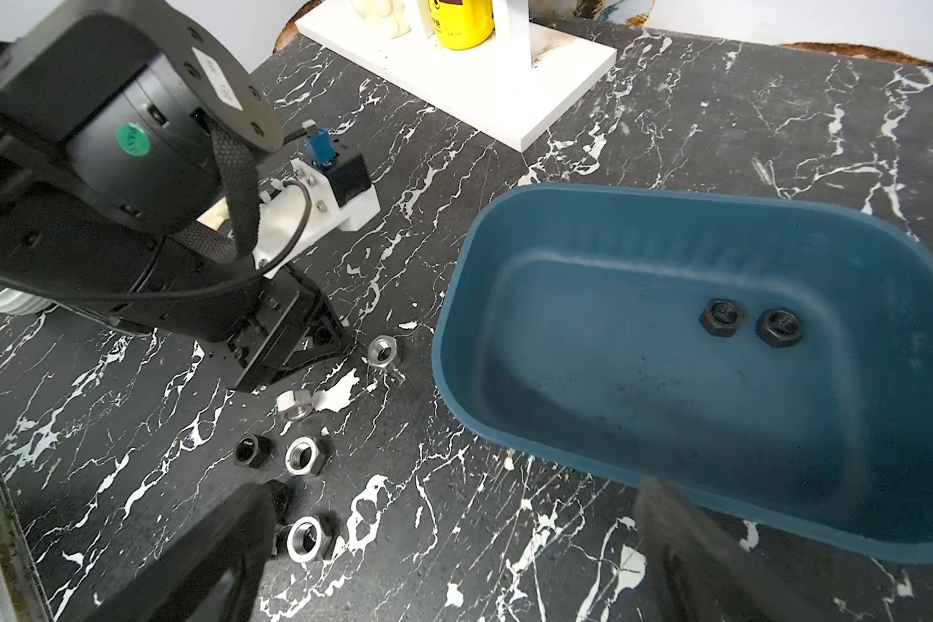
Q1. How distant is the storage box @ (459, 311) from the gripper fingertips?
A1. 6.2 in

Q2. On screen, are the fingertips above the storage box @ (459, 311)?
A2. no

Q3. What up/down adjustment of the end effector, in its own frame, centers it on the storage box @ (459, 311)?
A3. down 1.6 in

